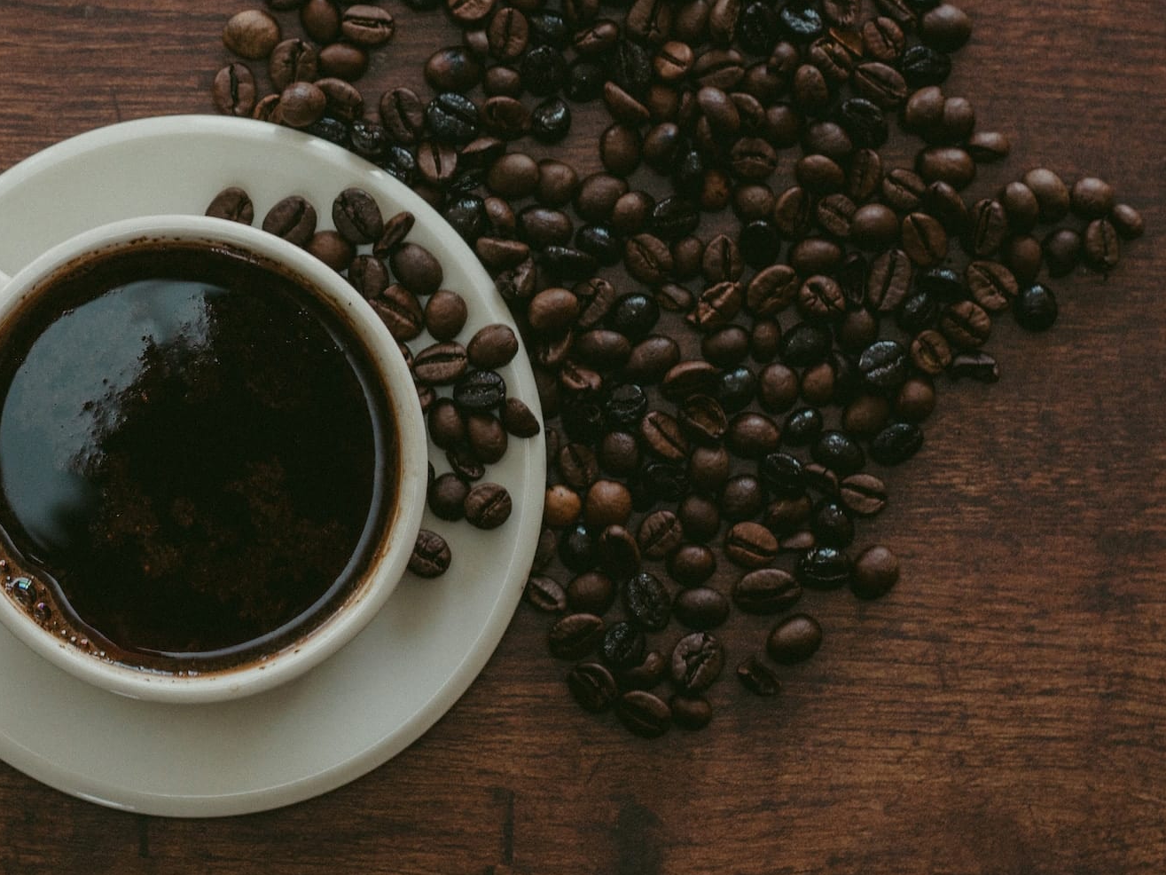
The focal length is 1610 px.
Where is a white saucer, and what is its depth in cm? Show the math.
Pixel: (71, 710)
Edge pixels: (15, 168), (291, 801)
Span in pixels = √((291 − 15)² + (801 − 168)²) = 691 px
True span ≈ 14.7 cm
Distance = focal length × true span ÷ span in pixels = 1610 × 14.7 ÷ 691 = 34.3 cm
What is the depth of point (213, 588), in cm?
33.4
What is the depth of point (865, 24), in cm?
38.4
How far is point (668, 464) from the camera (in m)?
0.381
